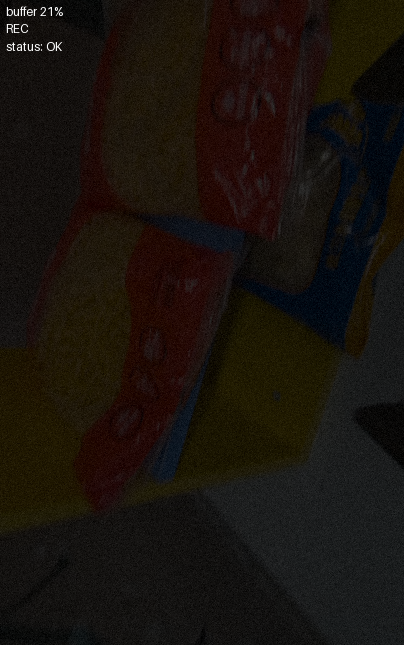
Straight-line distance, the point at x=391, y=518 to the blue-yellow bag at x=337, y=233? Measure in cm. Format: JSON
{"estimate_cm": 20.1}
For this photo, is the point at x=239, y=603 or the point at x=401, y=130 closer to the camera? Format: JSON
{"estimate": "point at x=401, y=130"}
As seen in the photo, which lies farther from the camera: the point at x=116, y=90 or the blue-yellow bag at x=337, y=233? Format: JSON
{"estimate": "blue-yellow bag at x=337, y=233"}
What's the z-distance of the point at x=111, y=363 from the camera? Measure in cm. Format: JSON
{"estimate_cm": 22.4}
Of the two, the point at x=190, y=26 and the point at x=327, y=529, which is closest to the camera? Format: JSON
{"estimate": "point at x=190, y=26"}
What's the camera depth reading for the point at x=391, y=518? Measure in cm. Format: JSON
{"estimate_cm": 29.5}
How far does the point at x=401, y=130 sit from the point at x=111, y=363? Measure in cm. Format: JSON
{"estimate_cm": 22.2}
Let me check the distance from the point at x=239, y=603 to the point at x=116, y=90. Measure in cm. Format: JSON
{"estimate_cm": 47.5}
